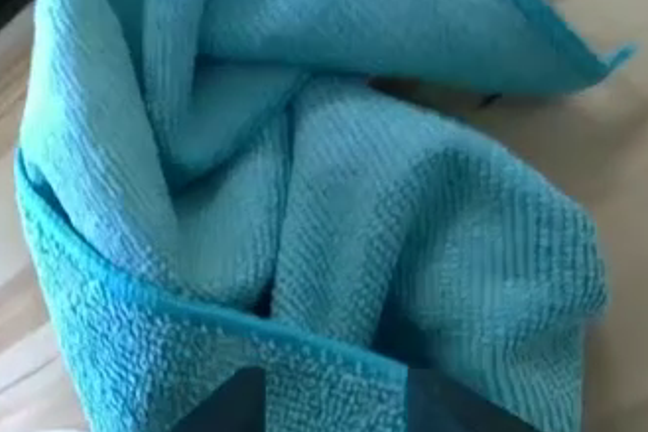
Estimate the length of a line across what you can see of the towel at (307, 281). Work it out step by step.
Physical size ≈ 11.3 cm
Edges: (40, 281), (603, 281)
Size in pixels = 603 - 40 = 563 px
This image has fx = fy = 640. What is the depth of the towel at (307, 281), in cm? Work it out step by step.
Distance from the camera = focal length · physical size / size in pixels = 640 · 11.3 / 563 = 12.8 cm
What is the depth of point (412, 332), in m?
0.12
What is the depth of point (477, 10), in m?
0.12
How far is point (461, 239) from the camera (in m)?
0.12
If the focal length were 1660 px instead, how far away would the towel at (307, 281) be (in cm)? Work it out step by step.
Distance from the camera = focal length · physical size / size in pixels = 1660 · 11.3 / 563 = 33.3 cm
